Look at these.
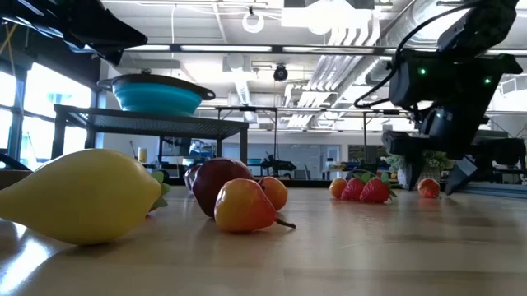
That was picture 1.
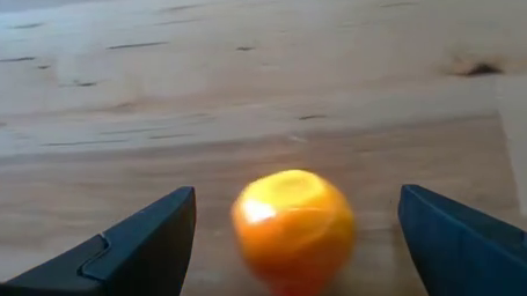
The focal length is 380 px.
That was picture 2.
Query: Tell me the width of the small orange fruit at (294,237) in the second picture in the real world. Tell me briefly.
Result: Approximately 3.0cm.
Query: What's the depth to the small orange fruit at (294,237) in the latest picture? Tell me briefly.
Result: It's roughly 9.1cm from the lens.
